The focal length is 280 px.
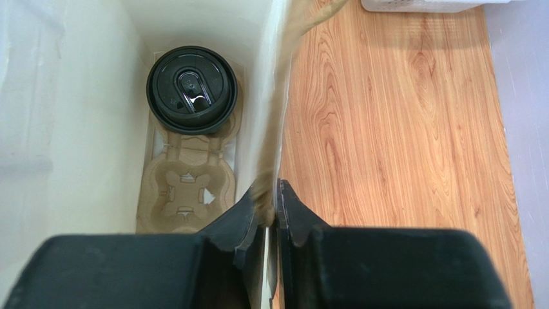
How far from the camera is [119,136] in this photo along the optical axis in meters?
0.260

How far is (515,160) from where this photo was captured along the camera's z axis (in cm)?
48.5

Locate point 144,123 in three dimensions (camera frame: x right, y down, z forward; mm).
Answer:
(-141, -32, 307)

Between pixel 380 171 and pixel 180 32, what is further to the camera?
pixel 380 171

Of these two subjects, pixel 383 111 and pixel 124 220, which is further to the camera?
pixel 383 111

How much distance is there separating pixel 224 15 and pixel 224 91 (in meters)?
0.070

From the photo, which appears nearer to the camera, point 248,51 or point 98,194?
point 98,194

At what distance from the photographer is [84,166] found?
209 millimetres

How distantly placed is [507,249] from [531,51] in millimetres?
334

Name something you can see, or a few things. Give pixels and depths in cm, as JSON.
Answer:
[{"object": "pulp tray", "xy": [186, 187], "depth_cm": 32.3}, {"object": "paper bag", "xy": [83, 129], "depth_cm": 20.7}, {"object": "takeout coffee", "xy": [191, 87], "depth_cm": 27.4}]

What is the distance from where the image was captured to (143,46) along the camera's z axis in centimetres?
28.2

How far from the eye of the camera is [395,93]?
17.80 inches

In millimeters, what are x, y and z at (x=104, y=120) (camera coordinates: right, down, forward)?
(-140, -27, 232)

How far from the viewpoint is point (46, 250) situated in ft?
0.109

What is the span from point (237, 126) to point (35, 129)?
19.1 centimetres

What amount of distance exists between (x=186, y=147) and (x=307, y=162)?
17.8 cm

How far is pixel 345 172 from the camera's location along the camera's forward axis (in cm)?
42.2

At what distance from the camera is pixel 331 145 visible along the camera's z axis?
420 millimetres
